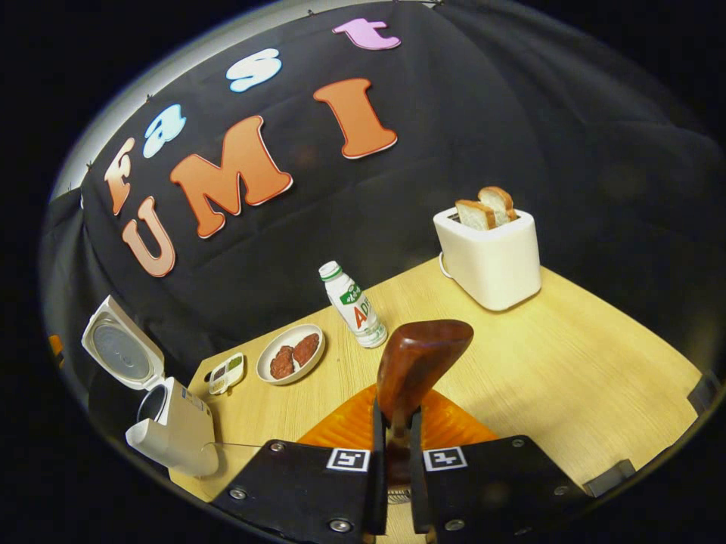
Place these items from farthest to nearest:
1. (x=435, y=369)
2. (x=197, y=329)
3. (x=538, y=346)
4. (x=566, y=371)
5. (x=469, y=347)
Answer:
(x=197, y=329) → (x=469, y=347) → (x=538, y=346) → (x=566, y=371) → (x=435, y=369)

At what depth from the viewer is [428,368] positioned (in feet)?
0.25

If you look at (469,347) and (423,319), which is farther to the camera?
(423,319)

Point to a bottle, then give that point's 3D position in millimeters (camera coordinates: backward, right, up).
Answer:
[354,306], at (-422, -16, -68)

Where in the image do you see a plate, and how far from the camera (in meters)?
[290,356], 0.543 meters

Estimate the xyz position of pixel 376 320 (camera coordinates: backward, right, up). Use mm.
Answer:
(-451, 24, -105)

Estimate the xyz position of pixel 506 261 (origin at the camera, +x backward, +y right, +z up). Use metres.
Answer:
(-0.315, 0.211, 0.019)

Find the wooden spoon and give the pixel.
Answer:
(416, 363)

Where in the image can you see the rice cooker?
(174, 432)

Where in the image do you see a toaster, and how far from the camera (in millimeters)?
(490, 252), 314 millimeters

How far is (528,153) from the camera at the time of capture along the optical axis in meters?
0.58

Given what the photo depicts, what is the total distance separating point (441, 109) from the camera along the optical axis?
1.770ft

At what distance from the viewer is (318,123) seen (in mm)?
555

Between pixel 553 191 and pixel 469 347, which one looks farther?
pixel 553 191

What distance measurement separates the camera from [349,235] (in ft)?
2.33

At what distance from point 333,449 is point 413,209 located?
69.8cm

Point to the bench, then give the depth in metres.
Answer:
(573,378), 0.190 metres

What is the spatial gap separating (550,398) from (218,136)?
1.00 metres

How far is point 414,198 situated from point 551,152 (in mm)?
527

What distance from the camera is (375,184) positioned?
64.7 centimetres

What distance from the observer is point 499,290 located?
1.121 ft

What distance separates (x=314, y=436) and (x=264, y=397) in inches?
19.42

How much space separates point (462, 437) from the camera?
0.07 metres
